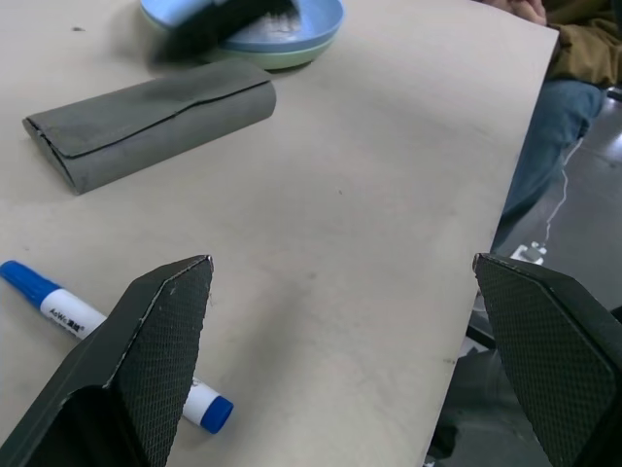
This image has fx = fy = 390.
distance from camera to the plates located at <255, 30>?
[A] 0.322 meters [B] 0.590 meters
A
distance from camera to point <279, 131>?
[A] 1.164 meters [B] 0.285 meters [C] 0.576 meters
B
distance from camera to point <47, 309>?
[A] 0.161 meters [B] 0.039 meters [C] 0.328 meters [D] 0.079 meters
A
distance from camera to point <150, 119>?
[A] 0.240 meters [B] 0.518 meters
A
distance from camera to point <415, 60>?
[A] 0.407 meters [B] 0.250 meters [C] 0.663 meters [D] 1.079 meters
A
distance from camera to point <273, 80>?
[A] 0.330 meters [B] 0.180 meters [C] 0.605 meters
A
